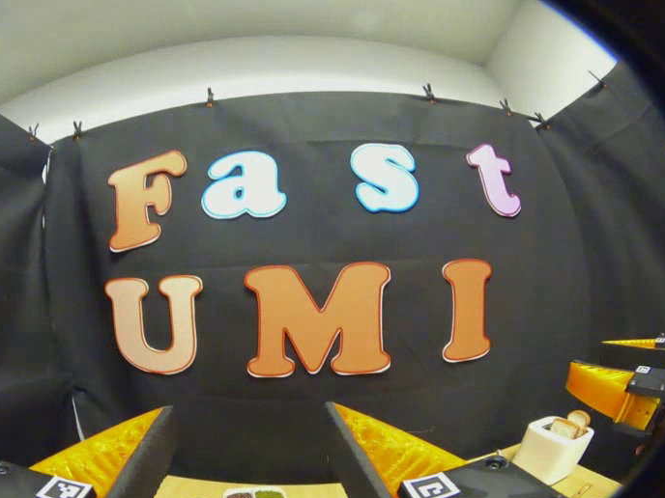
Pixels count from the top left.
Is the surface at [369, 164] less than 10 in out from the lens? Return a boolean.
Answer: False
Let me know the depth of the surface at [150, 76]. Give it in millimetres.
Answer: Approximately 1021 mm
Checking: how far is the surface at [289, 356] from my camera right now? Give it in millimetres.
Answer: Approximately 674 mm
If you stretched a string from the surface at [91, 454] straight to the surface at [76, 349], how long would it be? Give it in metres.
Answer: Approximately 1.025 m
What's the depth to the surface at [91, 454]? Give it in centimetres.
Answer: Approximately 6.0 cm
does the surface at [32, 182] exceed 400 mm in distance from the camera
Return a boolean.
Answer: True
